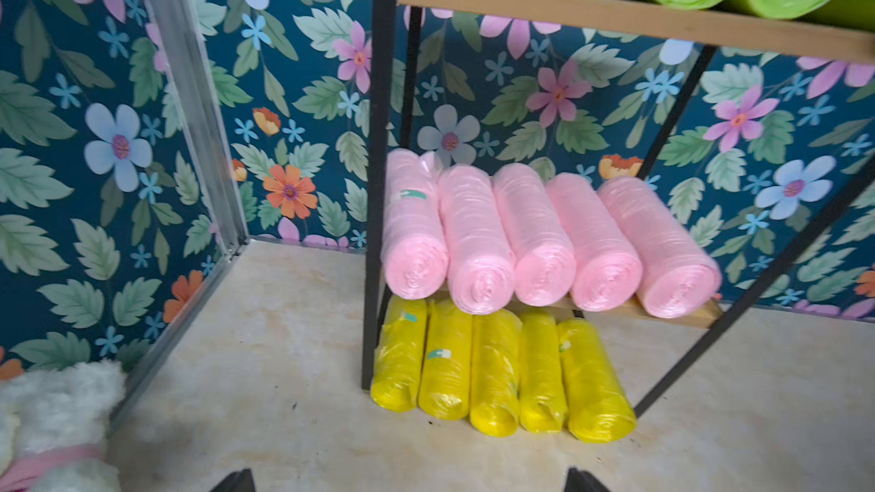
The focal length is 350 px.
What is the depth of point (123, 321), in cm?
43.1
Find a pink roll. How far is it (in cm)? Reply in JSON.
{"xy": [682, 275], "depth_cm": 23.8}
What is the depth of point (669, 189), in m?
0.52
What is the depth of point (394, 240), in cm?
23.4
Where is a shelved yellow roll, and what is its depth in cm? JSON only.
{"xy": [495, 327], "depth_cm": 40.2}
